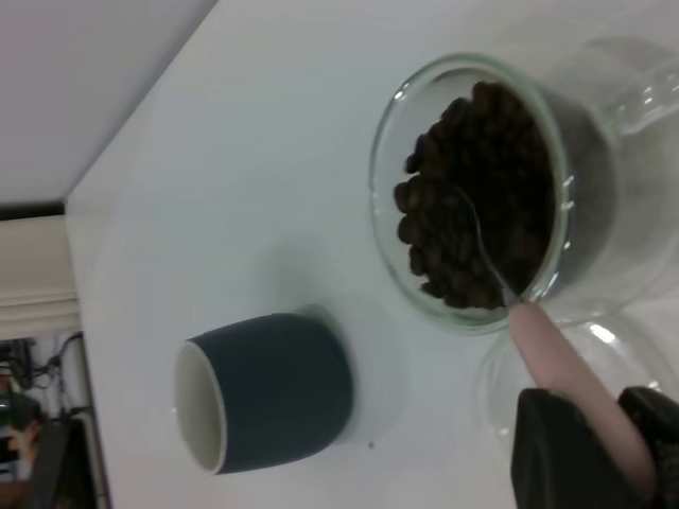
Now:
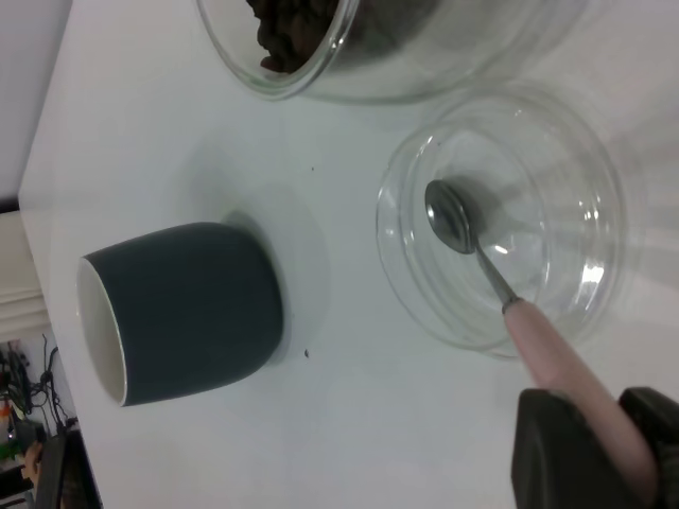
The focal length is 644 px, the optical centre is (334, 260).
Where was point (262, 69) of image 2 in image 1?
[422, 291]
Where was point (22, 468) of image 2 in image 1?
[10, 439]
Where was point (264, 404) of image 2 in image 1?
[318, 472]
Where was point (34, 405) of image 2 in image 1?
[35, 384]
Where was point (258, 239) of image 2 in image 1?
[337, 335]
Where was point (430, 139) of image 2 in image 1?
hidden
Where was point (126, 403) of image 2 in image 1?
[219, 472]
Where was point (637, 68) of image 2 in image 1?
out of view
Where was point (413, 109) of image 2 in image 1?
hidden
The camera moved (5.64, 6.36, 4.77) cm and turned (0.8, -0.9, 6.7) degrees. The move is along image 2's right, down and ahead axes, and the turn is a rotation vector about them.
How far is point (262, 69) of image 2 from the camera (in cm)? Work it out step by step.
Same point in image 1: (422, 291)
Lens distortion: small
With the camera's turn undone = (422, 291) rotated by (-0.8, 0.9, -6.7) degrees = (436, 289)
Parallax in y = 289 - 69 = 220 px
Pixels from centre = 289 - 260 = 29 px
Depth = (focal length * move down - pixels from centre * move ahead) / parallax = (644 * 6.36 - 29 * 4.77) / 220 = (4095.84 - 138.33) / 220 = 3957.51 / 220 = 18.0 cm
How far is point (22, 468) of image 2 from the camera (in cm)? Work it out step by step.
Same point in image 1: (10, 439)
Lens distortion: small
With the camera's turn undone = (10, 439) rotated by (-0.8, 0.9, -6.7) degrees = (45, 483)
Parallax in x = 45 - 22 = 23 px
Pixels from centre = 45 - 334 = -289 px
Depth = (focal length * move right - pixels from centre * move ahead) / parallax = (644 * 5.64 - (-289) * 4.77) / 23 = (3632.16 - (-1378.53)) / 23 = 5010.69 / 23 = 217.9 cm
